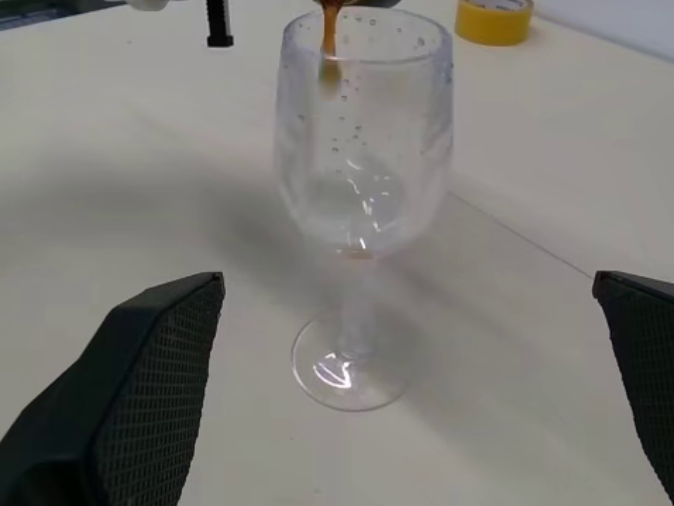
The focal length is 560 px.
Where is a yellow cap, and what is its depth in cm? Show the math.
Pixel: (492, 17)
Opposite edges: (459, 12), (528, 22)
Apparent span = √((528 - 459)² + (22 - 12)²) = 70 px
Physical span ≈ 8.3 cm
Depth = focal length × physical span / apparent span = 560 × 8.3 / 70 = 66.4 cm
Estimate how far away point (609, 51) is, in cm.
66.2
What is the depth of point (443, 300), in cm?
33.7
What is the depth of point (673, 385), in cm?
7.8
